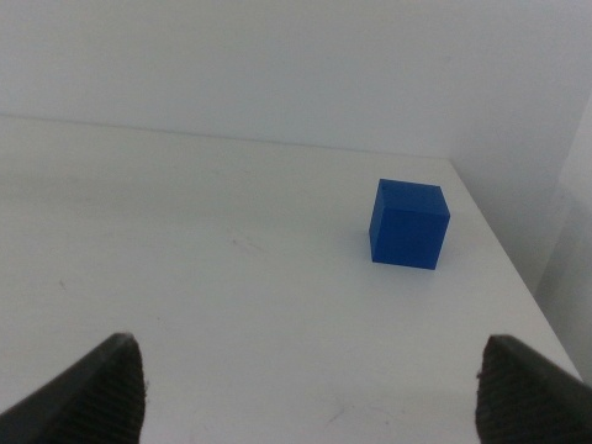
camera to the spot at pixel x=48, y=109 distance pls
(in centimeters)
about 63.3 cm
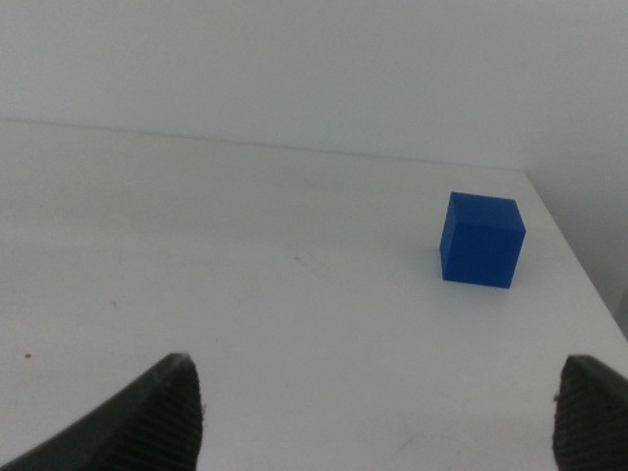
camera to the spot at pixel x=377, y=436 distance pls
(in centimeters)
about 31.5 cm
